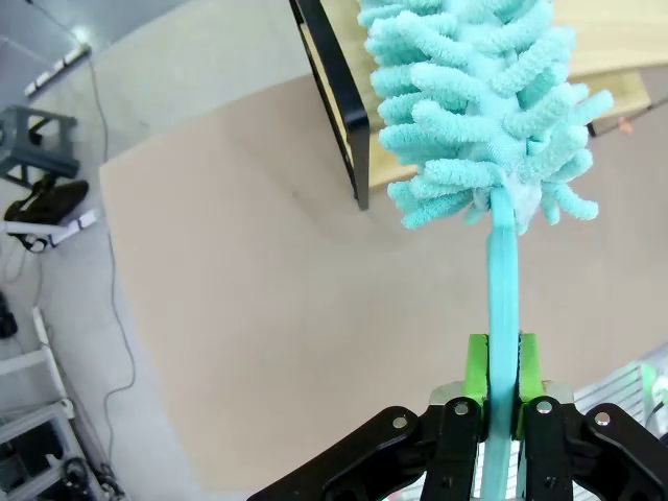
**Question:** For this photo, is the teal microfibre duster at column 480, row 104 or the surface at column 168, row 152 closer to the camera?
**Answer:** teal microfibre duster at column 480, row 104

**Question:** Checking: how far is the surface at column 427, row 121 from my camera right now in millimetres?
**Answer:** 108

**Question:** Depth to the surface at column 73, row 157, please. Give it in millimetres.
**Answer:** 1345

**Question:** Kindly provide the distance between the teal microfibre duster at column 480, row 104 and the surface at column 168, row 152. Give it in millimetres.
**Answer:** 497

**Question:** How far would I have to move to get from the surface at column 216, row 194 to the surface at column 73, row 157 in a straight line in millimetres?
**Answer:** 1402

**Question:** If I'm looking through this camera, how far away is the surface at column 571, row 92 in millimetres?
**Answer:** 97

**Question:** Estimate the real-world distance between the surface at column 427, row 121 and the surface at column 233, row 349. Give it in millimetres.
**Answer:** 447

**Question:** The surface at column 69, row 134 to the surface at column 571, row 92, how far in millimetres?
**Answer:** 1903

